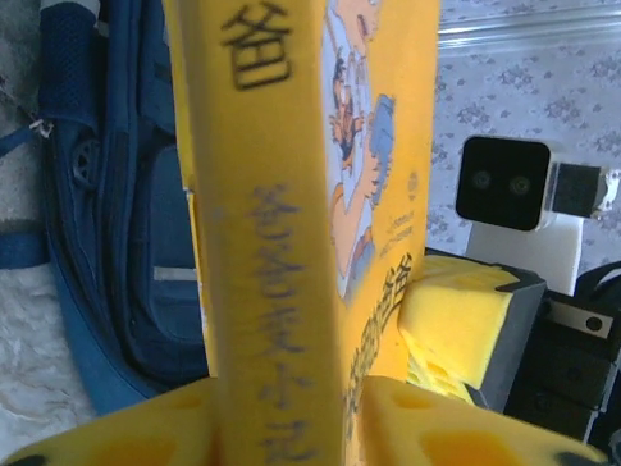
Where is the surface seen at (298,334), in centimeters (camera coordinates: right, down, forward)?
(-0.1, 1.2, 6.2)

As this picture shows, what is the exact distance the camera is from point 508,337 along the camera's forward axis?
0.163 meters

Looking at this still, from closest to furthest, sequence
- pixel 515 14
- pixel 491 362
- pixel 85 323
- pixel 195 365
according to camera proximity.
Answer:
pixel 491 362
pixel 85 323
pixel 195 365
pixel 515 14

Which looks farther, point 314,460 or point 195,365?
point 195,365

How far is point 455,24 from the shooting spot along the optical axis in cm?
78.1

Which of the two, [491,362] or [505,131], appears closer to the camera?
[491,362]

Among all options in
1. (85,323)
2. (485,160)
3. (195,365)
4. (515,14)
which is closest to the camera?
(485,160)

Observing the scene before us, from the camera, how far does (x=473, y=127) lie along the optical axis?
80.4 centimetres

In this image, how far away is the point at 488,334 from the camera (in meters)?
0.153

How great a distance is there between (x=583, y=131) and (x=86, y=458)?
2.754ft

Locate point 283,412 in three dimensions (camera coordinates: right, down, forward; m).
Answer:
(-0.003, 0.022, 0.063)

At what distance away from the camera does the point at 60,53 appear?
0.286m

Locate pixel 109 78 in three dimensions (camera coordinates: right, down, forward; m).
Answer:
(-0.128, -0.098, 0.309)

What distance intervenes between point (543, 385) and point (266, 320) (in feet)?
0.542

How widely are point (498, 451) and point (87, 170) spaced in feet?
0.939

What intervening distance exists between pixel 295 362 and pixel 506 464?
0.030 meters

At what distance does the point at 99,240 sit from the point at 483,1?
0.663 m

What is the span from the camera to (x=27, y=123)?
1.001 ft

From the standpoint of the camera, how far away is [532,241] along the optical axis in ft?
0.691

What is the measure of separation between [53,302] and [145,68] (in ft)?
0.555

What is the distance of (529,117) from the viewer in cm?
78.2

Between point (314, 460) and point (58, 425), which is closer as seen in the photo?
point (314, 460)

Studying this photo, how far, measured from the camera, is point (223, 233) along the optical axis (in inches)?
2.29
